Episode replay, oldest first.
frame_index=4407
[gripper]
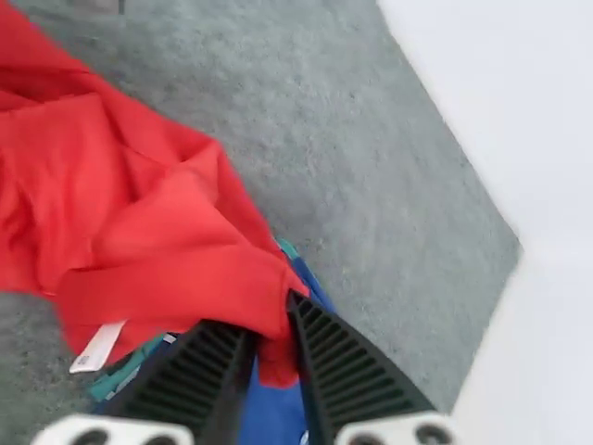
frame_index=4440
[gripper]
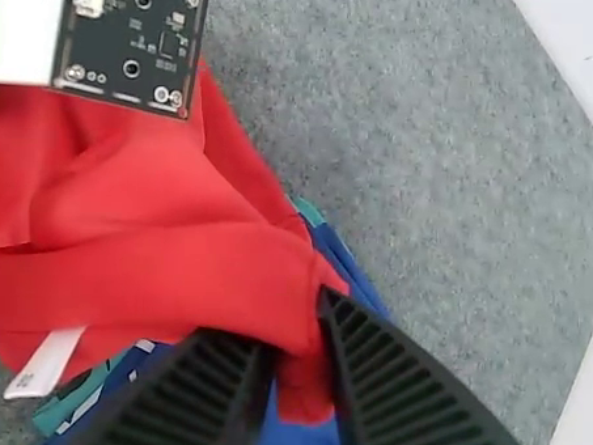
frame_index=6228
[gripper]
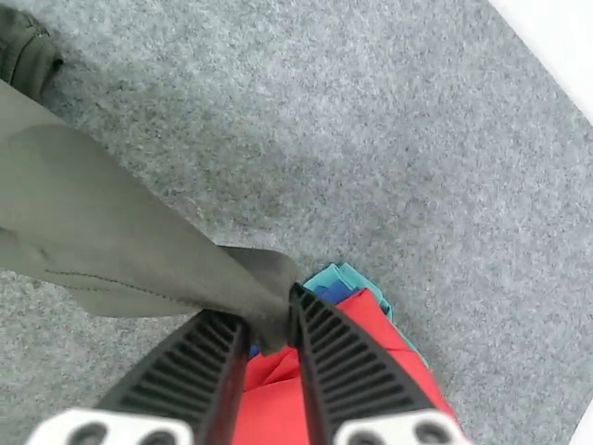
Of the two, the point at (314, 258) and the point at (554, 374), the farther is the point at (554, 374).
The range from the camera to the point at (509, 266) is 15.0 inches.
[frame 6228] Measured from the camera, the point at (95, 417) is 2.7 inches away.
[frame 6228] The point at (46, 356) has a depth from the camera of 10.0 inches.
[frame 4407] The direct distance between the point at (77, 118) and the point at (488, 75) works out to 14.5 inches.
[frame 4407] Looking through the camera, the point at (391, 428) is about 2.9 inches away.
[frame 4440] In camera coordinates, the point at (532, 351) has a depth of 19.3 inches.
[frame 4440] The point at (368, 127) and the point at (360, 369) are 11.4 inches apart.
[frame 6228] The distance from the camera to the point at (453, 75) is 13.3 inches.
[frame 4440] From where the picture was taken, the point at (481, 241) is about 17.5 inches away.
